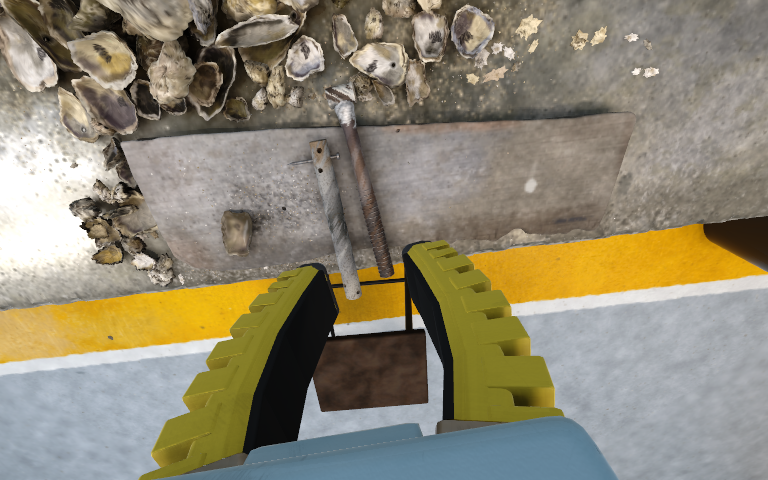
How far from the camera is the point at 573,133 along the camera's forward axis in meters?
0.379

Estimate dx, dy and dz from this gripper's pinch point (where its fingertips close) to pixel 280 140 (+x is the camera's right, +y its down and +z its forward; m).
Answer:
(-0.121, -0.144, 0.235)

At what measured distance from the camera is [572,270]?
39.33 inches

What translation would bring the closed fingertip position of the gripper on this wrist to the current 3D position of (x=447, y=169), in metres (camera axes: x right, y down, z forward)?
(0.089, -0.112, 0.254)

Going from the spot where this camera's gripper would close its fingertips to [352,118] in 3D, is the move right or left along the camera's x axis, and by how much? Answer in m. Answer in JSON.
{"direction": "left", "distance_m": 0.030}

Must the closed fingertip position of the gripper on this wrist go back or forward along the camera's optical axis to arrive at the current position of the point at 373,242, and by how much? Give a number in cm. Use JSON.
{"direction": "forward", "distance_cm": 27.0}

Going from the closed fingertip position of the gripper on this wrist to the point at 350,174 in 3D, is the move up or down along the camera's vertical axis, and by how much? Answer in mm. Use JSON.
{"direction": "up", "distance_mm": 106}

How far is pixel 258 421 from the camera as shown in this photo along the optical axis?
6.9cm

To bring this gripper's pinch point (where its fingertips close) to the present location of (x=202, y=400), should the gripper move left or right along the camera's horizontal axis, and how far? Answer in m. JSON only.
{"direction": "left", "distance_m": 0.040}

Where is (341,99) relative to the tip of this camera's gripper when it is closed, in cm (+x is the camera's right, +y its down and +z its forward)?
(-4.1, -17.9, 20.2)

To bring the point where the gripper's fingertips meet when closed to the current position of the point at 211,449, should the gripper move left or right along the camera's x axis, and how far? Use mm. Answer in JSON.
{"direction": "left", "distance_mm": 29}

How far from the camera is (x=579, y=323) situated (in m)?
1.086

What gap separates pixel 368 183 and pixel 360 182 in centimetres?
1.0

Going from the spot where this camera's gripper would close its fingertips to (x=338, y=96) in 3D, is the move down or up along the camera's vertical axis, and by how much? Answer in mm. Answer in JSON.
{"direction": "up", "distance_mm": 182}

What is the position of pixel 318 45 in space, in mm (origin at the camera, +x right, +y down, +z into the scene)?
(-78, -232, 361)

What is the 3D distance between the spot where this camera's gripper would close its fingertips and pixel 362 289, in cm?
88.4

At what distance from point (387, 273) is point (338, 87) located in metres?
0.240

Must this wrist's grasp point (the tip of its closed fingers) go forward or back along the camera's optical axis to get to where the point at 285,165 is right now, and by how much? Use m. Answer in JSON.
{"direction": "forward", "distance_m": 0.247}

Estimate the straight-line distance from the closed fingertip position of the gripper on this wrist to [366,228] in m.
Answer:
0.286
